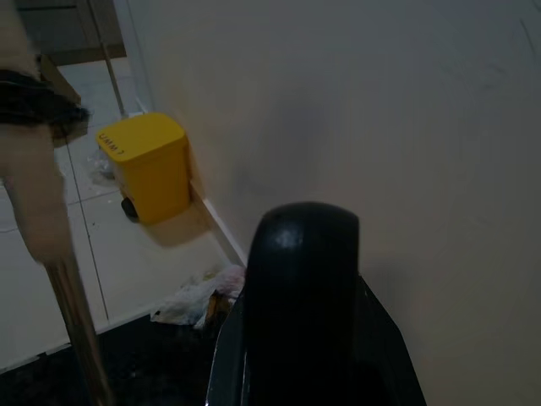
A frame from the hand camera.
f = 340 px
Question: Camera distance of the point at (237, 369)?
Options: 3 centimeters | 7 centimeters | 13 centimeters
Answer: 7 centimeters

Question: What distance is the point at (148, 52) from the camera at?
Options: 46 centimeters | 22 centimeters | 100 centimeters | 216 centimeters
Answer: 100 centimeters

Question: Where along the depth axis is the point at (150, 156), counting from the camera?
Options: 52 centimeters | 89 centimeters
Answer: 89 centimeters

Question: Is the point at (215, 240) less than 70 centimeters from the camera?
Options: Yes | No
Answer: No

